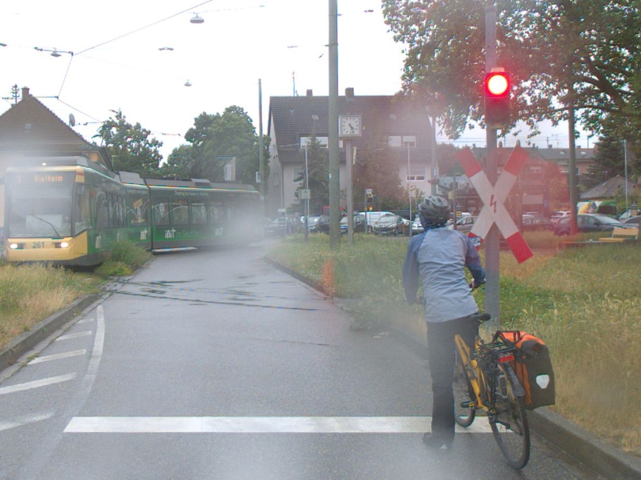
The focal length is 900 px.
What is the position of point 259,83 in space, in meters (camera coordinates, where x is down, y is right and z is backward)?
(-11.72, -4.75, -69.74)

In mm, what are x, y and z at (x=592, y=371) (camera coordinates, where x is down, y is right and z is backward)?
(1005, 2173, -7431)

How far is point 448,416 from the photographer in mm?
6144

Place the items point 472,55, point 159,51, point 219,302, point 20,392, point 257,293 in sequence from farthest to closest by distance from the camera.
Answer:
point 472,55 → point 159,51 → point 257,293 → point 219,302 → point 20,392

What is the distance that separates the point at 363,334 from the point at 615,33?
95.4 feet

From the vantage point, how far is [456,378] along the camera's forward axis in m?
6.04

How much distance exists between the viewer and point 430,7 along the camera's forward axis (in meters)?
9.86

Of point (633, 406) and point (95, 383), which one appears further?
point (95, 383)

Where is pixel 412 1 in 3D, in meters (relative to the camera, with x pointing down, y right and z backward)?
(-2.47, 0.99, -9.77)

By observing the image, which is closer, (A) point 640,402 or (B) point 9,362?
(A) point 640,402

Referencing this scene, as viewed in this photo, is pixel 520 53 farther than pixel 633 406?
Yes

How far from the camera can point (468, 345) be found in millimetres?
6411

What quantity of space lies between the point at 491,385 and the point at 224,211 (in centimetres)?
4045

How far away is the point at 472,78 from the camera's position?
3408 centimetres

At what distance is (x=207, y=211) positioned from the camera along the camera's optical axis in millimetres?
44175

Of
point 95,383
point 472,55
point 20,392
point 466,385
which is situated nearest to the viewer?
point 466,385

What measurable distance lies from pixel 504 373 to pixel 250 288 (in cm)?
1393

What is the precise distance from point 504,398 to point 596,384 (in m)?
1.38

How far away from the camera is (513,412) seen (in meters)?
5.71

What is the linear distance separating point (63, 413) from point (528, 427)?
482 centimetres

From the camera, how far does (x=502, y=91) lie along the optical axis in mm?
37931

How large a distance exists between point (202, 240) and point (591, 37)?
64.6 feet

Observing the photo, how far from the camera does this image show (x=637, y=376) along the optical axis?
23.4 feet
